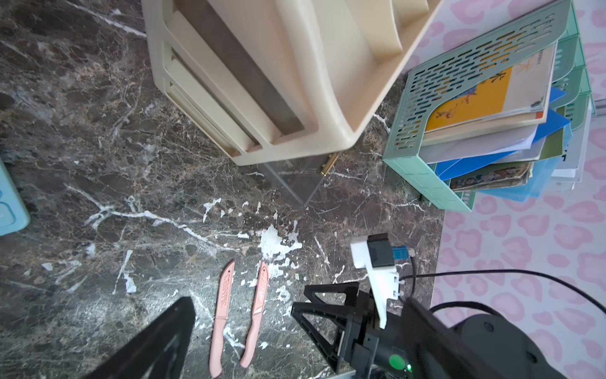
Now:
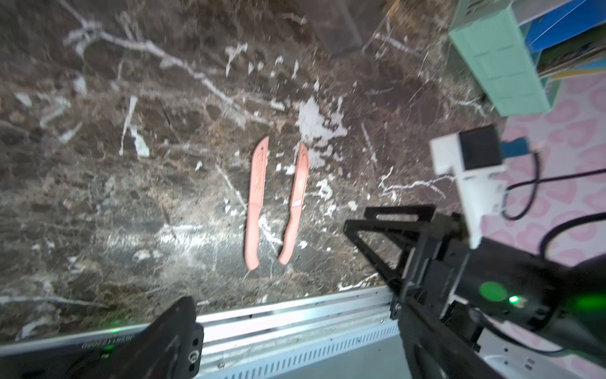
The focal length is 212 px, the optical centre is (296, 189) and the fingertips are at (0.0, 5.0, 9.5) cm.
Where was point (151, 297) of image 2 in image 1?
out of view
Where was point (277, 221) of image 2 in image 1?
[240, 328]
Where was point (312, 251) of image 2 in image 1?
[273, 349]
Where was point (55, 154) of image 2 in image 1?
[62, 303]
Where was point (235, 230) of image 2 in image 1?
[202, 341]
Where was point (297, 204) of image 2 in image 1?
[258, 311]
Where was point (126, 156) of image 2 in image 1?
[117, 295]
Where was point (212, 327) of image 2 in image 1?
out of view
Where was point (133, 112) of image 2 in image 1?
[128, 261]
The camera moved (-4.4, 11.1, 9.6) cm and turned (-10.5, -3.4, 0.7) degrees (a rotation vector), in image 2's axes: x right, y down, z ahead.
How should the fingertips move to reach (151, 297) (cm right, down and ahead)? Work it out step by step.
Match in image 1: out of view, so can't triangulate
Depth: about 25.2 cm
Right of the camera: about -17.2 cm
Down from the camera: about 12.0 cm
From the fingertips = (right, down, depth) - fingertips = (-17.2, 12.0, 25.2) - (0.0, 5.0, 9.5) = (-17.2, 7.0, 15.7) cm
Between the fingers? no
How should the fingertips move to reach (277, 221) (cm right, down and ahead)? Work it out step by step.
Match in image 1: (240, 328)
Lens distortion: small, but non-square pixels can throw off triangulation
Depth: about 31.2 cm
Right of the camera: about -2.8 cm
Down from the camera: about 4.5 cm
From the fingertips = (right, down, depth) - fingertips = (-2.8, 4.5, 31.2) - (0.0, 5.0, 9.5) = (-2.8, -0.5, 21.7) cm
Between the fingers? no
